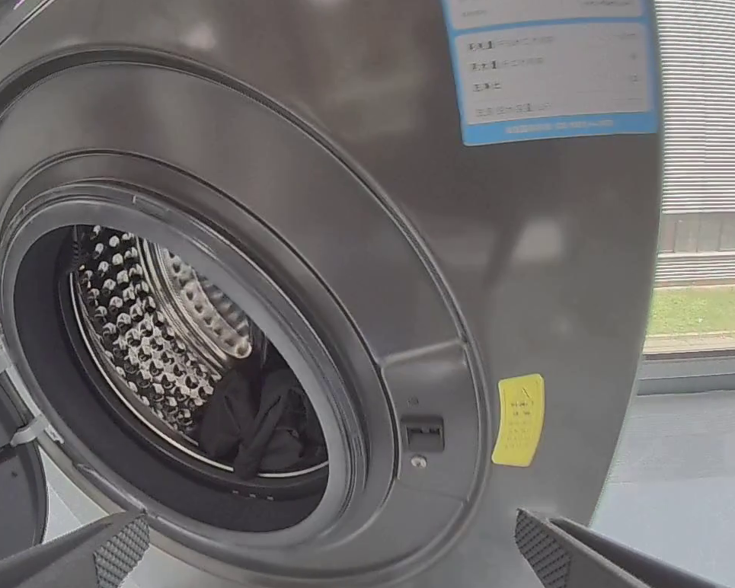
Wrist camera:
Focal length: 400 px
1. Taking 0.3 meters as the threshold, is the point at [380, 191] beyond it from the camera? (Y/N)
N
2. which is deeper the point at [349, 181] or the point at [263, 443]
The point at [263, 443] is further.
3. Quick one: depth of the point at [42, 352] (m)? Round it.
0.28 meters.
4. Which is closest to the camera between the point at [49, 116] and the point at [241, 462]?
Should be the point at [49, 116].
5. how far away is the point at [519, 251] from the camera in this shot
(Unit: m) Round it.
Looks like 0.14 meters.
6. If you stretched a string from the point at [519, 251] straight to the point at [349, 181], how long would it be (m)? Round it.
I'd say 0.07 meters.
